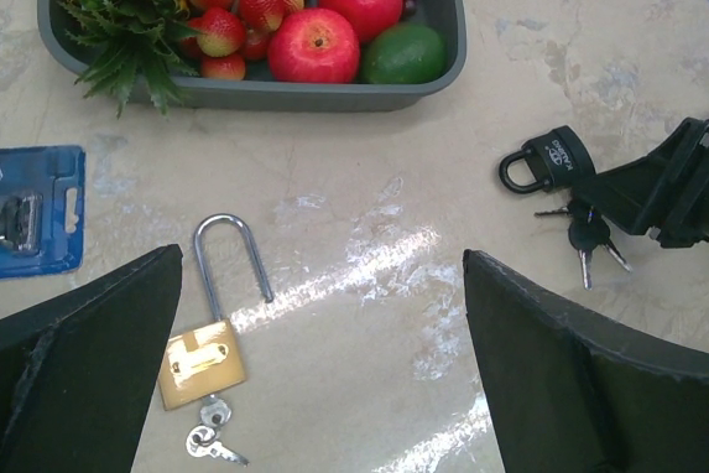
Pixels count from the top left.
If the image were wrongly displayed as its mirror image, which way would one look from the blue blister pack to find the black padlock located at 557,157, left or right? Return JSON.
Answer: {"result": "left"}
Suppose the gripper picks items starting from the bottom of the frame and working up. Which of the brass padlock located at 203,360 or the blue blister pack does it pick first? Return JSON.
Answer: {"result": "the brass padlock"}
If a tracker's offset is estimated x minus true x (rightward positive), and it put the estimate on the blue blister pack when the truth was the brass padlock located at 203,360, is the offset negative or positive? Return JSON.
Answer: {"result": "negative"}
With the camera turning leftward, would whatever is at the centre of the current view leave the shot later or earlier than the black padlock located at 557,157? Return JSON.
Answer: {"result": "later"}
